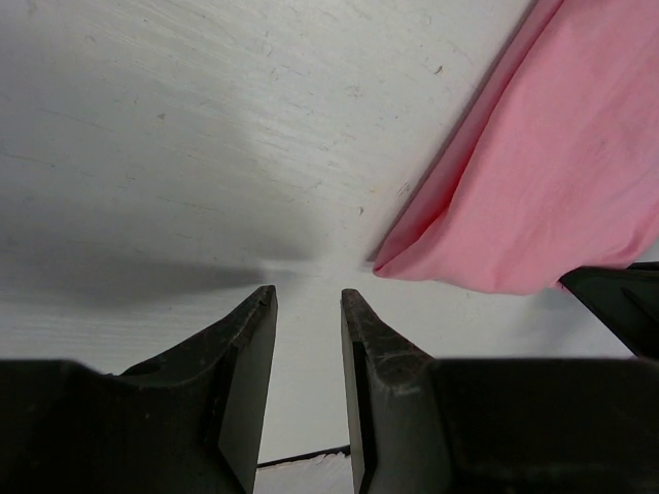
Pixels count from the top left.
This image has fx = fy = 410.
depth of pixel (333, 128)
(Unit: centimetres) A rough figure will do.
Approx. 13 cm
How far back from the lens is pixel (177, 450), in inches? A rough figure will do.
Approx. 2 in
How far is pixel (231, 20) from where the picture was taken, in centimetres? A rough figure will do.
Approx. 10 cm
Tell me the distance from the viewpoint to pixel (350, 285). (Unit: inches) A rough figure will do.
Approx. 7 in
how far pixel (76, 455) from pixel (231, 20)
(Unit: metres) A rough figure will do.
Approx. 0.10 m
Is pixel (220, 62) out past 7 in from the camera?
No
